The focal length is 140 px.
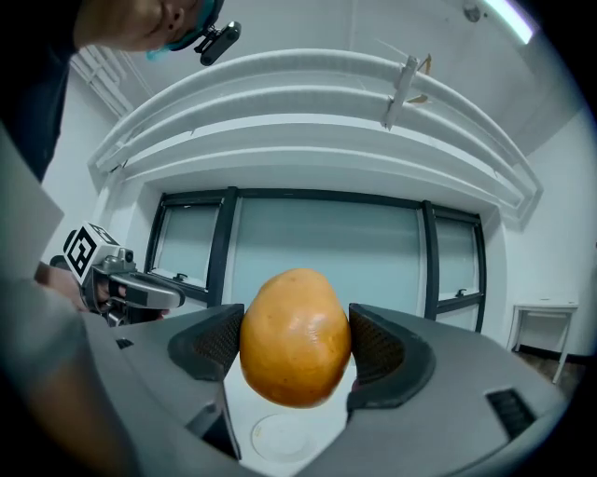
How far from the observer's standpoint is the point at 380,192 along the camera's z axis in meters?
1.03

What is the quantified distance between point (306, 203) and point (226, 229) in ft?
2.29

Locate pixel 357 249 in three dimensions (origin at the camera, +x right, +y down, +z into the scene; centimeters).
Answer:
(46.9, 10.0, 104.1)

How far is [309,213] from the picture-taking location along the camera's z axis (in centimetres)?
113.3

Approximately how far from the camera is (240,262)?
1.09m

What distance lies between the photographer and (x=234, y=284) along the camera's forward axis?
1050mm

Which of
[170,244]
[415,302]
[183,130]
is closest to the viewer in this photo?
[183,130]

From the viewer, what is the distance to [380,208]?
3.614ft

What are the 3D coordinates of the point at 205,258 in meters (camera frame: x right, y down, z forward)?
(-0.803, 0.195, 1.110)

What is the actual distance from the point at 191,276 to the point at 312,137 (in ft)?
4.96

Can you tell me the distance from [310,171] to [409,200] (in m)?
0.94

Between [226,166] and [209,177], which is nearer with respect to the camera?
[226,166]

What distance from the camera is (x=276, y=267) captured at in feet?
3.46

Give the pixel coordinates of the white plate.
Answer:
(281,437)

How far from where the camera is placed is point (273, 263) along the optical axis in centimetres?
106.5

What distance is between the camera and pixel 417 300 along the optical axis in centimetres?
90.2

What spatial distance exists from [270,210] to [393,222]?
104.7cm

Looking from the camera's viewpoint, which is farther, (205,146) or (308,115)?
(205,146)
